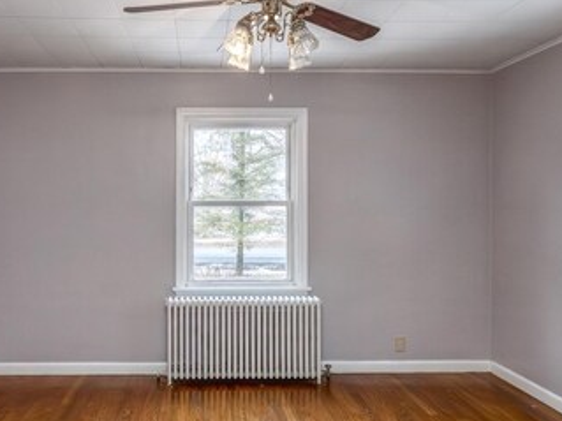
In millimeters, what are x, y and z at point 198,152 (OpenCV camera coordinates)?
(-683, -476, 4303)

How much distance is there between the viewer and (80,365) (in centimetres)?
413

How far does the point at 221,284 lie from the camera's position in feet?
14.1

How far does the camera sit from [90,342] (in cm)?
415

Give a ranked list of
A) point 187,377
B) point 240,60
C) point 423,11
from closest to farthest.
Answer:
1. point 240,60
2. point 423,11
3. point 187,377

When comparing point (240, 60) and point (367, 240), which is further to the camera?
point (367, 240)

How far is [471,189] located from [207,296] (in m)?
2.32

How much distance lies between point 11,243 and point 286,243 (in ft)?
7.15

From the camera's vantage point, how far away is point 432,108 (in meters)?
4.38

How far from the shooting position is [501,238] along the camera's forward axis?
429 cm

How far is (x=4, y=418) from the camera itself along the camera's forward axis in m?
3.29

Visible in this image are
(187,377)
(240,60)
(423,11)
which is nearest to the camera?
(240,60)

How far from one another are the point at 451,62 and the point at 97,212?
118 inches

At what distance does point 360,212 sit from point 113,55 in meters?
2.25

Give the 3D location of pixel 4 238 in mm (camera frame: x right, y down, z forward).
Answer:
(-2178, 221, 4076)

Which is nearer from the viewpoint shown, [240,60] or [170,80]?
[240,60]

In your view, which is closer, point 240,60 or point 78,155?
point 240,60

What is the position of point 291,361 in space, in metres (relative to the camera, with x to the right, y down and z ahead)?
(0.07, 1.16, 4.08)

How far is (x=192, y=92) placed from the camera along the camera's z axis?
4.21 metres

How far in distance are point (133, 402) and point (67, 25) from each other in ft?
8.19

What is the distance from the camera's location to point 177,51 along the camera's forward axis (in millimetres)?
3698

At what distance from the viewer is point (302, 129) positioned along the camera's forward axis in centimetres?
429

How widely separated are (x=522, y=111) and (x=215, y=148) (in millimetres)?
2358
